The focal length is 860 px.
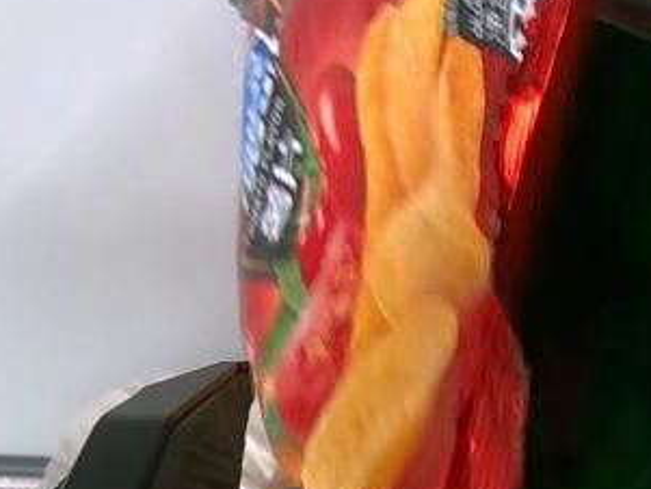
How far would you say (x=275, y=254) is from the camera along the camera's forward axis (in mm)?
190

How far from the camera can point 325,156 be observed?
0.535 feet

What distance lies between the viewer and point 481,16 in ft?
0.343

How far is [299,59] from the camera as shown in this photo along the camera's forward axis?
18.5cm

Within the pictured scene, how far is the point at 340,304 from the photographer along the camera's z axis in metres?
0.147

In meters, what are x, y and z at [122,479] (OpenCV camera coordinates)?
(-0.017, 0.020, 0.072)

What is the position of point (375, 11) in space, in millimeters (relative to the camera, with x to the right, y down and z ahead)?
(8, -37, 140)

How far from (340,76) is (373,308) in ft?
0.156

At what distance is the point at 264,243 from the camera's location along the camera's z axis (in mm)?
198

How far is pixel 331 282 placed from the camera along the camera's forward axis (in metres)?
0.154

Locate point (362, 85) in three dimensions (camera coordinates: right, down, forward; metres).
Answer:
(0.006, -0.026, 0.144)

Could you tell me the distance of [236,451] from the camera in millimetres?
99

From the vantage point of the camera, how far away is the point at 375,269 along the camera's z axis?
131 millimetres

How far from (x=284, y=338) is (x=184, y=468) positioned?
0.099 meters
